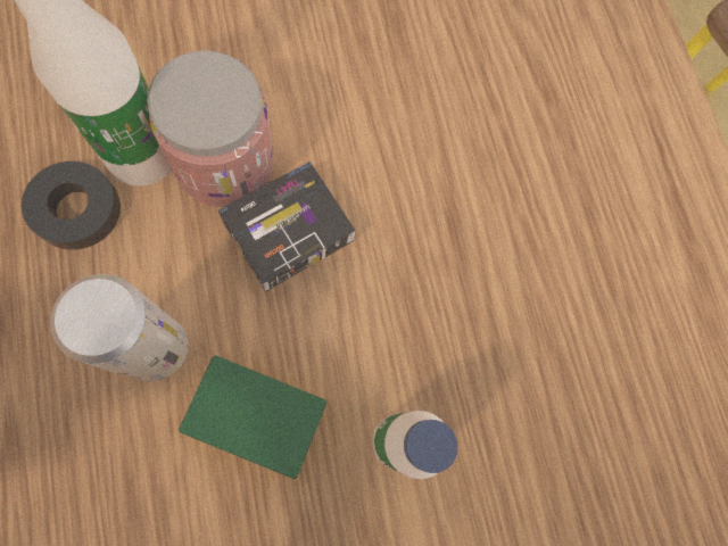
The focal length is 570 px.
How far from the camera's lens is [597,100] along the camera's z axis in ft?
1.84

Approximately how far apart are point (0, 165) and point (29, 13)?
22.2 centimetres

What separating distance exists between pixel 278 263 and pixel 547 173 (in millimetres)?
266

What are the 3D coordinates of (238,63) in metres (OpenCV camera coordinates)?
(-0.091, -0.151, 0.413)

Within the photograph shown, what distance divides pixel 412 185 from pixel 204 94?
0.652 feet

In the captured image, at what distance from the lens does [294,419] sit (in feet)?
1.40

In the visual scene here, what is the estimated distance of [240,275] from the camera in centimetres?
48.1

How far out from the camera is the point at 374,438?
1.442 ft

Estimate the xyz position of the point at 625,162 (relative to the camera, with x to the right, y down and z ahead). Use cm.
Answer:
(24.8, -10.5, 54.4)

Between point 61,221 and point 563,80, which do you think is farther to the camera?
point 563,80

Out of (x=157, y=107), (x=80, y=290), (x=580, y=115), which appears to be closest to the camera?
(x=80, y=290)

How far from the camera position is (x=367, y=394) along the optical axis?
1.525 feet

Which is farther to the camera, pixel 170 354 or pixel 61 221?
pixel 61 221

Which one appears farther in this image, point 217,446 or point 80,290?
point 217,446

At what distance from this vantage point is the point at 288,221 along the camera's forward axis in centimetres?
46.7

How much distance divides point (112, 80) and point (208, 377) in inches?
8.48

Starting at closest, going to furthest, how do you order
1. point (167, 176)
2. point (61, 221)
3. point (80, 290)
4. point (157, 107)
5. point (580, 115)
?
point (80, 290), point (157, 107), point (61, 221), point (167, 176), point (580, 115)

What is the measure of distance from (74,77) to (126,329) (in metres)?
0.16

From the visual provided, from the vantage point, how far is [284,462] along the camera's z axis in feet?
1.37

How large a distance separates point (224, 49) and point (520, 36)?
0.950ft

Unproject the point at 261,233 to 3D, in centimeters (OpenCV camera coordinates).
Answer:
(-8.3, -3.2, 46.2)

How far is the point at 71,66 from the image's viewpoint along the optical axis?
13.51 inches

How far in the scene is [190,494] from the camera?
1.420ft
